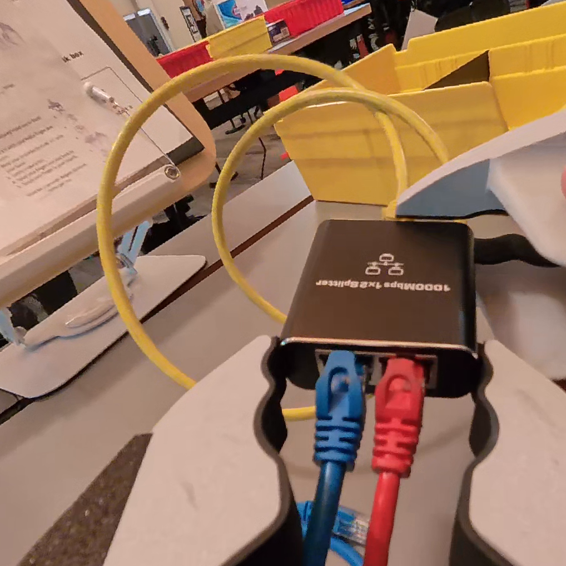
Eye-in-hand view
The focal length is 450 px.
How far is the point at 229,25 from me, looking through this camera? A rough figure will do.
The depth is 242cm.
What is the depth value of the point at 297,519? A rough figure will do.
Estimated at 7cm.
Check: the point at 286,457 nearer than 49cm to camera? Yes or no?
yes
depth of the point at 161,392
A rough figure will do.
About 36cm.
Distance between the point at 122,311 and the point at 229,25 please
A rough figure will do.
Looks like 248cm.
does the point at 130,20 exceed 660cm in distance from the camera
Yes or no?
no
